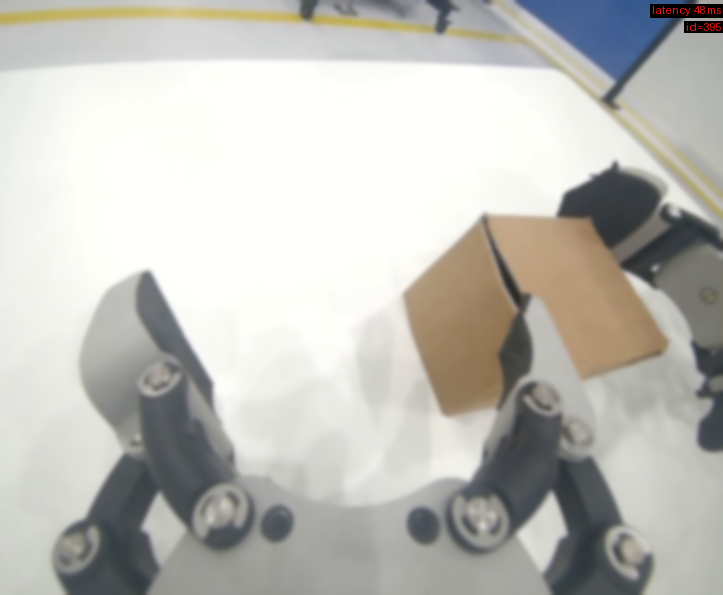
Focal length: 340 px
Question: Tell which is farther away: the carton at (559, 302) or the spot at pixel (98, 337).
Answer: the carton at (559, 302)

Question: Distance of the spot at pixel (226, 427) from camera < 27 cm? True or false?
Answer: true

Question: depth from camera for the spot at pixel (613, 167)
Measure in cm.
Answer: ~17.7 cm

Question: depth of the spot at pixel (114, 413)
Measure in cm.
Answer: ~7.7 cm

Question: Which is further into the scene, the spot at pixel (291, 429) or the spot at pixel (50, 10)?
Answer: the spot at pixel (50, 10)

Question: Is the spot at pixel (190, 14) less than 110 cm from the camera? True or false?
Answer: false

